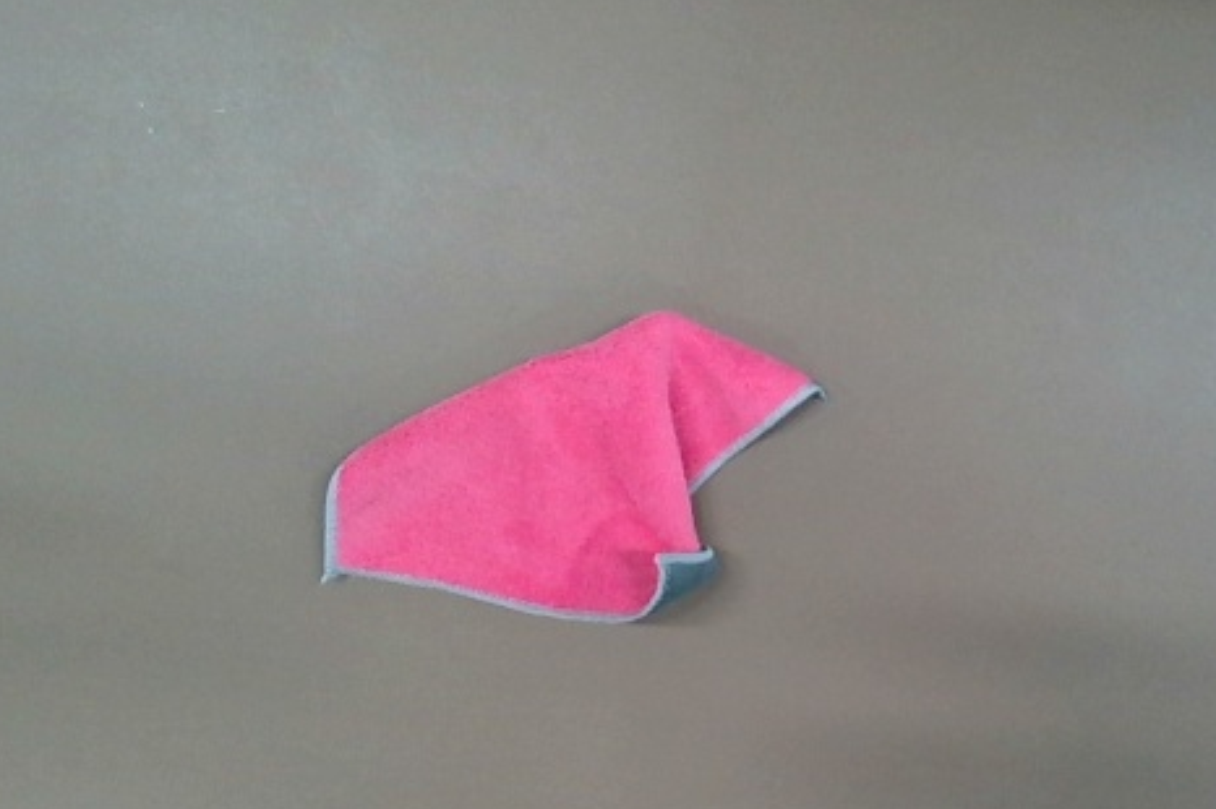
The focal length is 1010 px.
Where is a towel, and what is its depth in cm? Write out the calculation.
Location: (533, 494)
Endpoints: (379, 578), (820, 389)
Apparent span = sqrt((820 - 379)**2 + (578 - 389)**2) = 480 px
Actual span ~ 27.1 cm
Distance = focal length * actual span / apparent span = 1010 * 27.1 / 480 = 57.0 cm
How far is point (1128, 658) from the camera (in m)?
0.590
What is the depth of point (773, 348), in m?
0.558
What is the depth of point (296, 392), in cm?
55.9
